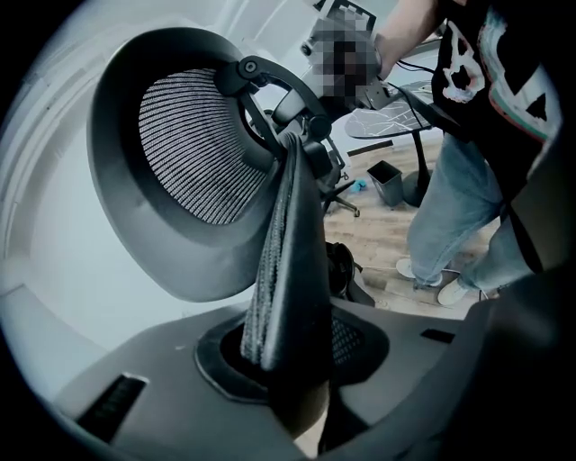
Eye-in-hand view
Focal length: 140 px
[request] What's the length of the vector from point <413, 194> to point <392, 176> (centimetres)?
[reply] My estimate is 22.8 centimetres.
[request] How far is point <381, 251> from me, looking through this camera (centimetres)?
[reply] Estimated at 85.1 centimetres.
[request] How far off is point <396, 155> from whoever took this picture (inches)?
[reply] 45.5 inches from the camera.
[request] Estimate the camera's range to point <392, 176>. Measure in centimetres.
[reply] Its depth is about 87.1 centimetres.
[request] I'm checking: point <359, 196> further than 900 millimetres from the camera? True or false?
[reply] true
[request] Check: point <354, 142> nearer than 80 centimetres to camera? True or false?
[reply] false
